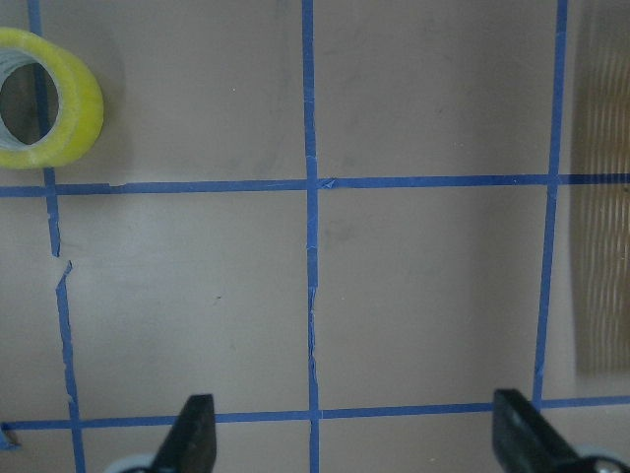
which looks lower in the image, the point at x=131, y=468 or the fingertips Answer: the point at x=131, y=468
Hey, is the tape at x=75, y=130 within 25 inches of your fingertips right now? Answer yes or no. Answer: yes
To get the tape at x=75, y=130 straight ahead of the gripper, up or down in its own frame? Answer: up
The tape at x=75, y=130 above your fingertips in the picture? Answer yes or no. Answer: yes
